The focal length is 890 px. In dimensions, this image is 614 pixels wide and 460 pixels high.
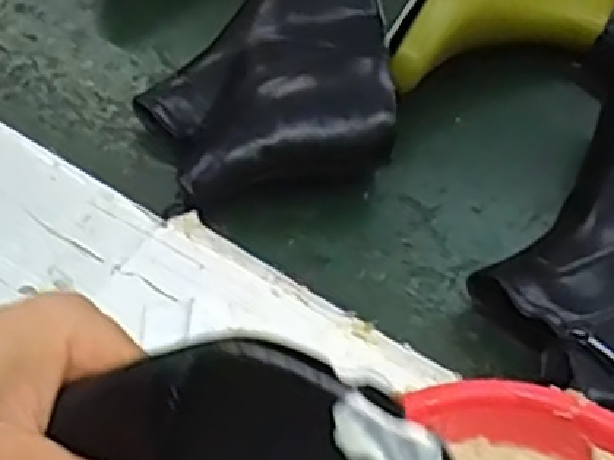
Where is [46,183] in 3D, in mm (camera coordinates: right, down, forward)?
(-161, -29, 542)

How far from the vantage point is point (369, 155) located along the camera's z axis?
0.569m

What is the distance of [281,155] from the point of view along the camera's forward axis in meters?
0.558

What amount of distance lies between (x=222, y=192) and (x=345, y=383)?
1.107ft

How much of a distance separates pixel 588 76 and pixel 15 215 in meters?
0.438

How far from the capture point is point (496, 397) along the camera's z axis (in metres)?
0.402

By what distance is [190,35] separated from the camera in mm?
695

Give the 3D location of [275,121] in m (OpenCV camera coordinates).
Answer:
(-0.020, -0.068, 0.561)

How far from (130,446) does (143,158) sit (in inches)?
15.94

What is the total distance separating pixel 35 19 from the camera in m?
0.692

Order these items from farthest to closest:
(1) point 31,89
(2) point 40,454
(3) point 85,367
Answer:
(1) point 31,89 → (3) point 85,367 → (2) point 40,454

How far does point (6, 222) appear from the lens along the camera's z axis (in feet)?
1.719

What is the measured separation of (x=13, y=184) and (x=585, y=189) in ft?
1.185

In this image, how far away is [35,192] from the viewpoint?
538 mm

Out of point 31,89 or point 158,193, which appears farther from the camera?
point 31,89

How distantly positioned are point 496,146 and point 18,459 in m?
0.494

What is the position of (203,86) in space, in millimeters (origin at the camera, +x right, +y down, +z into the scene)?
(-72, -99, 617)

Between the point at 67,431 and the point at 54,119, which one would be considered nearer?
the point at 67,431

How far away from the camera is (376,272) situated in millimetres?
570

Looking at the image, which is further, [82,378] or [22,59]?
[22,59]

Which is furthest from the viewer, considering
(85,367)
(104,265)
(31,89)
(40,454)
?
(31,89)

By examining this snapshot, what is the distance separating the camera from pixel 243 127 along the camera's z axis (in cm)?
56.5

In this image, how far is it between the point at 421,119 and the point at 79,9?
0.286 metres
